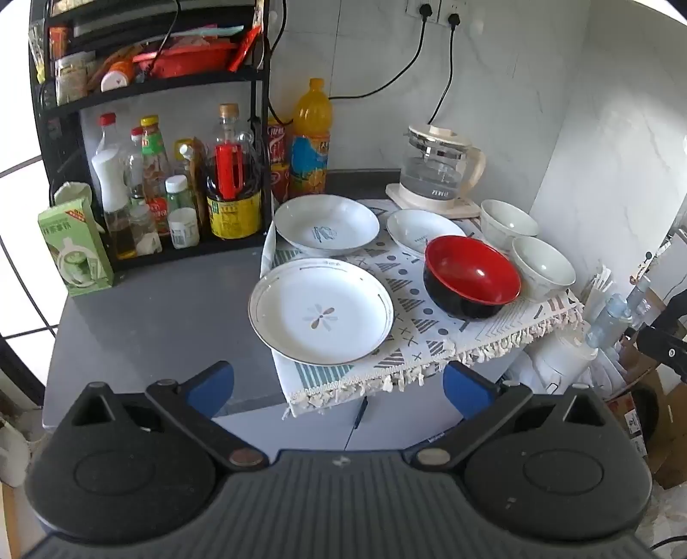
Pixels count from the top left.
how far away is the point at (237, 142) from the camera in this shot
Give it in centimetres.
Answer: Approximately 48.1 centimetres.
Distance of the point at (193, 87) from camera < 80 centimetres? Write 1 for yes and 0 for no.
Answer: 1
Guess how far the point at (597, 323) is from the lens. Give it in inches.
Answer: Approximately 31.9 inches.
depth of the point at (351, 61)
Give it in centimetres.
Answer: Approximately 59.9 centimetres.
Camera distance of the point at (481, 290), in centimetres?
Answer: Approximately 53.1 centimetres.
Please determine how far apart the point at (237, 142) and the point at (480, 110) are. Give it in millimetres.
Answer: Approximately 745 millimetres.
